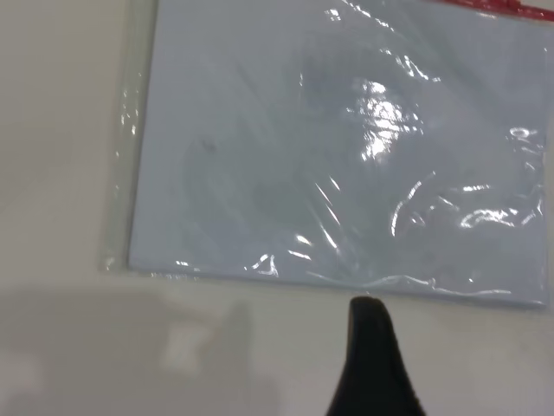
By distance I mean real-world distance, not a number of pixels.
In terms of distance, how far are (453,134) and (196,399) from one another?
255 mm

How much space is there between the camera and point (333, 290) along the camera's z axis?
347mm

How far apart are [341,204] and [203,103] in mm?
113

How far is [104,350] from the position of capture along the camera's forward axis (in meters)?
0.298

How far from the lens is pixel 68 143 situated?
1.028ft

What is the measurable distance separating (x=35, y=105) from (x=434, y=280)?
27.7 centimetres

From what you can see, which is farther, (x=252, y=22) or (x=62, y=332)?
(x=252, y=22)

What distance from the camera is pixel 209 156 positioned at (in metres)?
0.338

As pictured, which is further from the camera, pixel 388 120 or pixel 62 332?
pixel 388 120

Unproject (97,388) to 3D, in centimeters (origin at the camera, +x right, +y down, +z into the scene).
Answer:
(-10.1, 9.6, 29.3)

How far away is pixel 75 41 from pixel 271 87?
0.409 feet

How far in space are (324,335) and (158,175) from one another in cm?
14.5

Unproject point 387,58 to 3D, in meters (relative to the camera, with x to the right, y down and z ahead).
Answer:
(0.077, -0.115, 0.394)

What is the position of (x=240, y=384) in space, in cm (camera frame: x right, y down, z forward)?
(-2.5, 10.1, 31.7)

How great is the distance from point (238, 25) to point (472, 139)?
18.8 cm

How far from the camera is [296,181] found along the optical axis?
35.3 centimetres

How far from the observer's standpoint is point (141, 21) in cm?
34.1

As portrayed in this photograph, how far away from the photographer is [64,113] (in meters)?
0.316

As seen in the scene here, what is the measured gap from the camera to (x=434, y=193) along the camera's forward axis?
371mm

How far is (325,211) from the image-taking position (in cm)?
35.4
